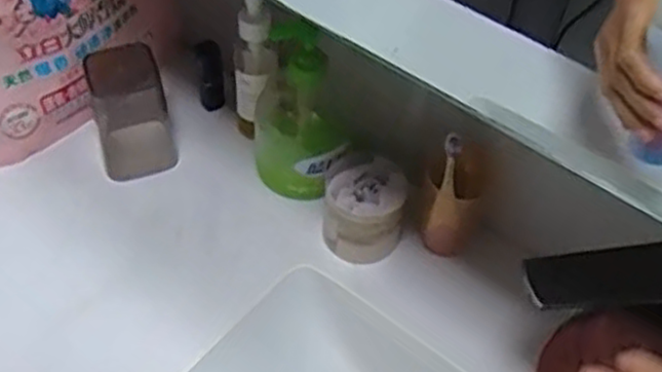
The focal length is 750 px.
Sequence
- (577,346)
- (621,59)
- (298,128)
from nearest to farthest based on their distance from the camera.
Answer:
(577,346), (621,59), (298,128)

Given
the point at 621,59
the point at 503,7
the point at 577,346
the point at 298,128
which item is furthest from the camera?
the point at 503,7

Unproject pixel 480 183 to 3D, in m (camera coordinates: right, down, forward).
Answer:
(0.114, -0.002, 0.578)

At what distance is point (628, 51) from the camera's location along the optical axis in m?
0.55

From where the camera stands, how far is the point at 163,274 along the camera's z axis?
601 millimetres

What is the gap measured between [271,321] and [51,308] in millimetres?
173

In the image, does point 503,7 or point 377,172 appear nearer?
point 377,172

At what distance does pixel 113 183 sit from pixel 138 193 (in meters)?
0.03

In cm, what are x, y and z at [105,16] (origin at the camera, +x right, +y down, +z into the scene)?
(-19.3, -14.4, 63.5)

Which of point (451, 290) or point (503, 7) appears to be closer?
point (451, 290)

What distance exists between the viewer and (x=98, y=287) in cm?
59.0

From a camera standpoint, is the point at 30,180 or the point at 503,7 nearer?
the point at 30,180

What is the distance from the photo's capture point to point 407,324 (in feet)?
1.99

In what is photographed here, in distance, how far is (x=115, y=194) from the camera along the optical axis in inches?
25.08

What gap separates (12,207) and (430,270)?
1.154ft

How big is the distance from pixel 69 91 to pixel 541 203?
1.323ft

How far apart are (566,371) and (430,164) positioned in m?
0.20

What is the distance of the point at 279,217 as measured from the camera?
63.3cm

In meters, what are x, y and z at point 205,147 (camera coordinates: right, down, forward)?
(-0.112, -0.034, 0.671)

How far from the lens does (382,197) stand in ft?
1.89

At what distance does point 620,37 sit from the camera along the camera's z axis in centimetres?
55.8

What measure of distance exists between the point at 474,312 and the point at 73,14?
1.328 feet

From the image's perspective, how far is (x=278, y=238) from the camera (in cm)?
62.2
